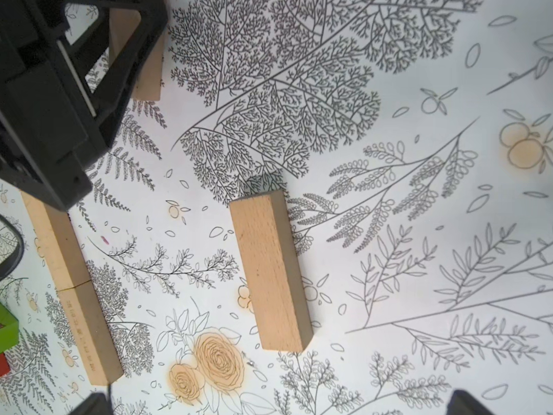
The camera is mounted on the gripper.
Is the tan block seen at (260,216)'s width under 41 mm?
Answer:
yep
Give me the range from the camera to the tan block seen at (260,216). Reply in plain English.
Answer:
I'd say 164 mm.
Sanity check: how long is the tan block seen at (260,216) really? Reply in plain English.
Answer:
It measures roughly 75 mm.
